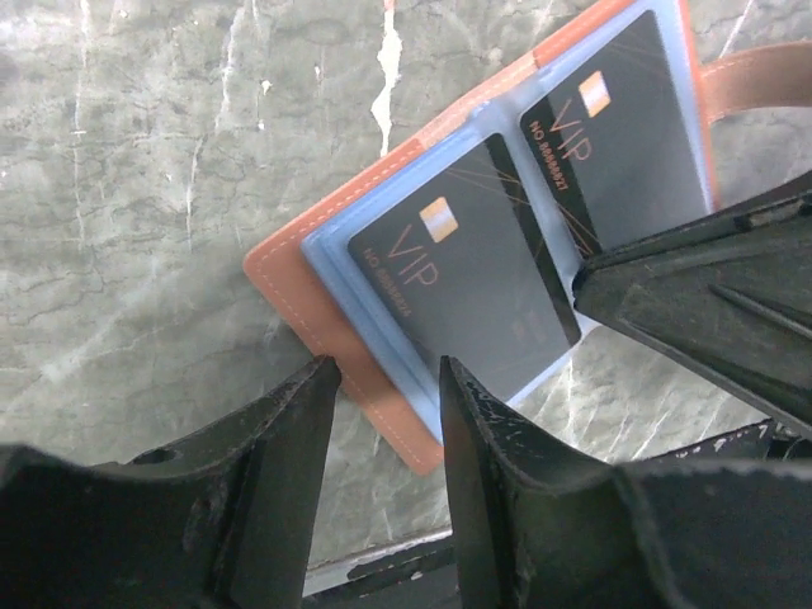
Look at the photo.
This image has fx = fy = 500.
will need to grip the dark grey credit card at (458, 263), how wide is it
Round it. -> Roughly 5 cm.
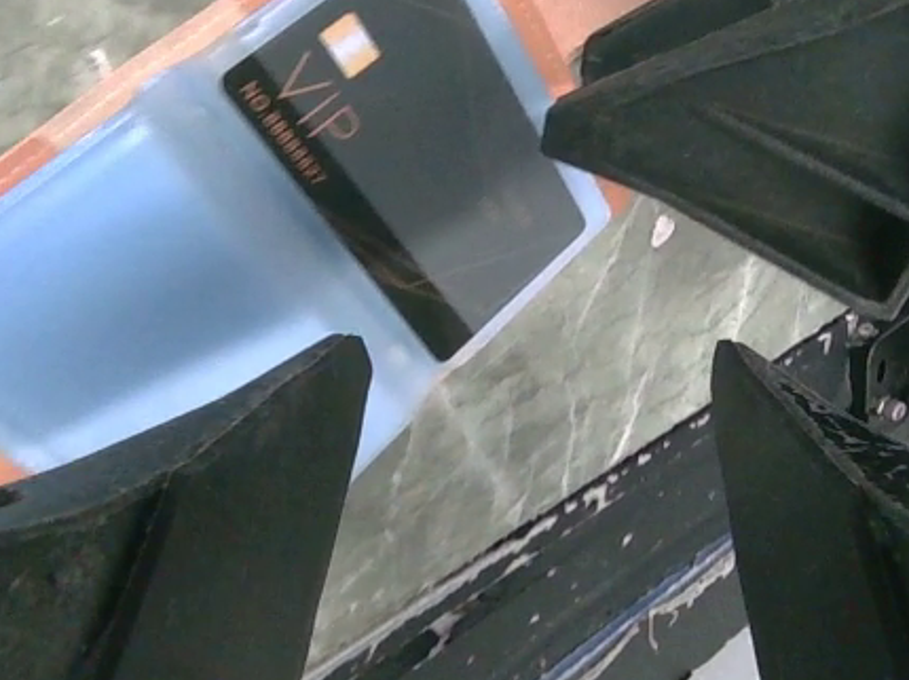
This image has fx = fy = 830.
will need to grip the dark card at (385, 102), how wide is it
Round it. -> Roughly 5 cm.
